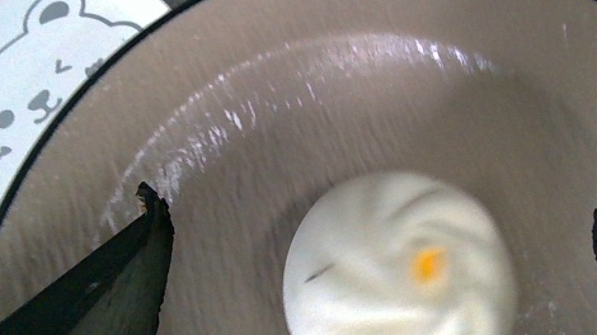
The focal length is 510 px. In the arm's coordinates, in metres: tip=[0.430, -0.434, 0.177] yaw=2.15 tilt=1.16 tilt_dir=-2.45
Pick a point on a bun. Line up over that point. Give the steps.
Bun: at (399, 288)
Spot straight below the gripper: (387, 257)
Offset right in the picture ≈ 0.002 m
Offset up in the picture ≈ -0.007 m
Picture right, in the arm's axes = (cos(yaw), sin(yaw)) = (cos(2.15), sin(2.15)) = (-0.547, 0.837)
Picture up, in the arm's axes = (-sin(yaw), cos(yaw)) = (-0.837, -0.547)
Move = offset right × picture right + offset up × picture up = 0.002 × (-0.547, 0.837) + (-0.007) × (-0.837, -0.547) = (0.005, 0.006) m
Target = tip + move = (0.430, -0.434) + (0.005, 0.006) = (0.435, -0.428) m
Distance to move = √(0.005² + 0.006²) = 0.008 m
Already lined up (within 0.02 m)? 0.008 < 0.02, so yes
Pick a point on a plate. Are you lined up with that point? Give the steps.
Plate: at (305, 98)
Spot straight below the gripper: (387, 257)
Offset right in the picture ≈ -0.027 m
Offset up in the picture ≈ 0.065 m
Picture right, in the arm's axes = (cos(yaw), sin(yaw)) = (cos(2.15), sin(2.15)) = (-0.547, 0.837)
Picture up, in the arm's axes = (-sin(yaw), cos(yaw)) = (-0.837, -0.547)
Move = offset right × picture right + offset up × picture up = -0.027 × (-0.547, 0.837) + 0.065 × (-0.837, -0.547) = (-0.040, -0.058) m
Target = tip + move = (0.430, -0.434) + (-0.040, -0.058) = (0.390, -0.492) m
Distance to move = √((-0.040)² + (-0.058)²) = 0.070 m
Lined up (within 0.02 m)? 0.070 ≥ 0.02, so no
